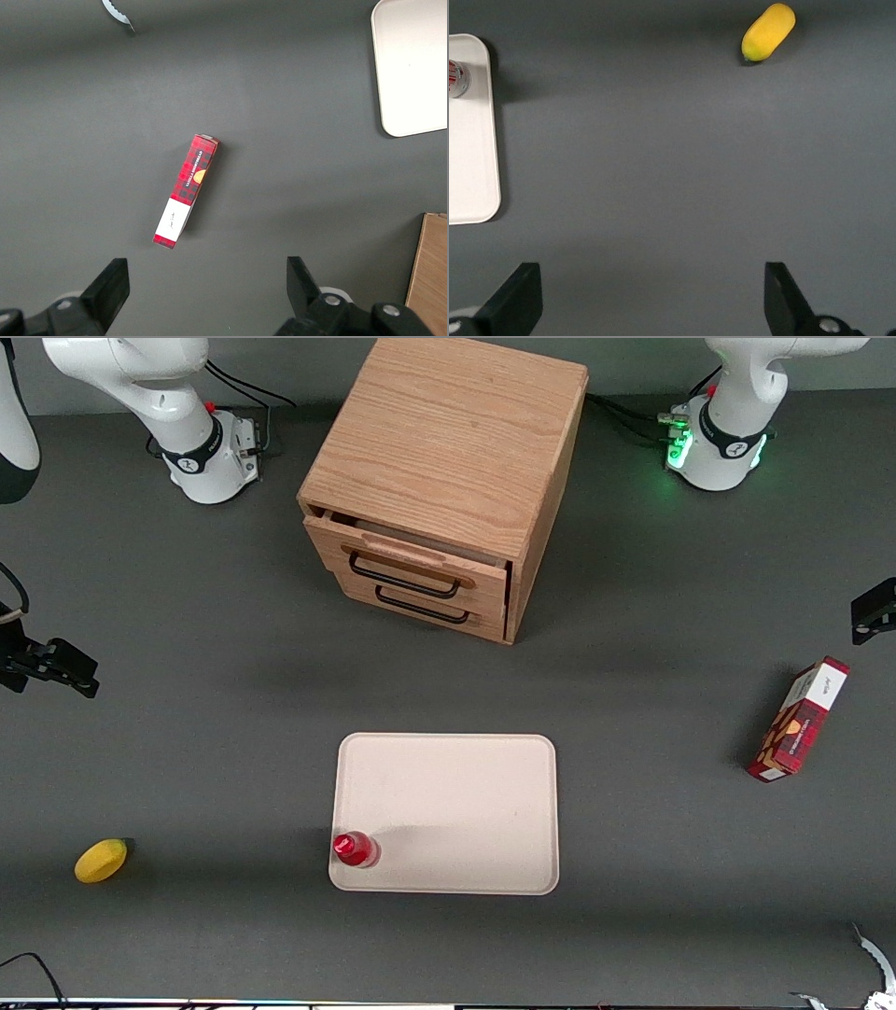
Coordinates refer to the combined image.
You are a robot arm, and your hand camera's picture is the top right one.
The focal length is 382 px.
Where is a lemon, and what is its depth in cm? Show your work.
Pixel: (768, 32)
Opposite edges: (744, 59), (790, 7)
Apparent span = sqrt((790 - 744)**2 + (59 - 7)**2) = 69 px
Real span ~ 8.7 cm
Distance from the camera = focal length * real span / apparent span = 382 * 8.7 / 69 = 48.2 cm
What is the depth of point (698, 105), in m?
0.536
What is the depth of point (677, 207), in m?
0.539
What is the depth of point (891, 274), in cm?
53.6
